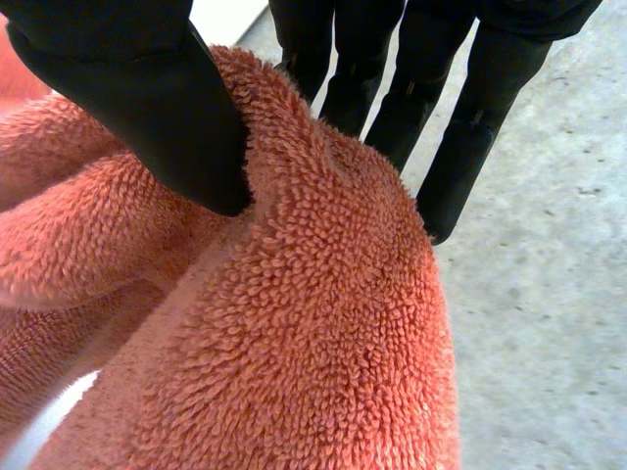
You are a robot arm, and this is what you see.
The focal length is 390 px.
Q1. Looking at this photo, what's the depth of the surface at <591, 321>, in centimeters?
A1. 47.8 centimeters

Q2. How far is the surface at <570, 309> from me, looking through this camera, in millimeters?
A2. 490 millimeters

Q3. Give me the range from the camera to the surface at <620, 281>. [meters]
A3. 0.475 meters

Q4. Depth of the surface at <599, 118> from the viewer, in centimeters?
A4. 52.9 centimeters

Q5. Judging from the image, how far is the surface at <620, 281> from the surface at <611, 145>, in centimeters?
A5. 18.4 centimeters

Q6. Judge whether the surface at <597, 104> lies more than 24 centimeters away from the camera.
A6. yep

